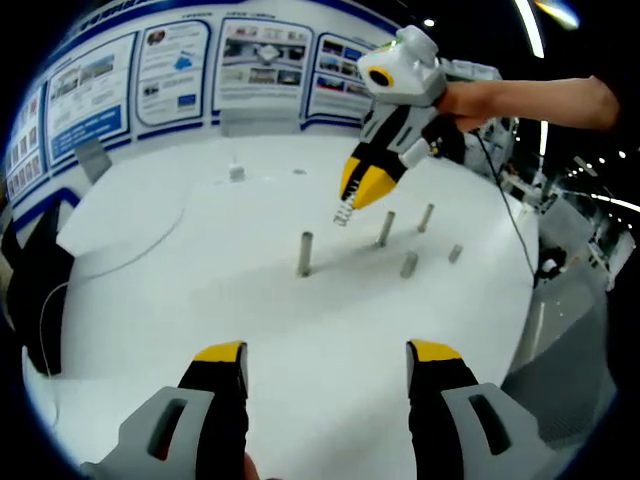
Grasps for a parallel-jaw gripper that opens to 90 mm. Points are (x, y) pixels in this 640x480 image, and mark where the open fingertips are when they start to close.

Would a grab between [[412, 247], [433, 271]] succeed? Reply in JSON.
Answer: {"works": false, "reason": "misses"}

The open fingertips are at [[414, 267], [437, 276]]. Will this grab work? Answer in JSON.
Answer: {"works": false, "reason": "finger_hits_object"}

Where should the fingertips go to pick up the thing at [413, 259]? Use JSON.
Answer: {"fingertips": [[396, 262], [419, 274]]}

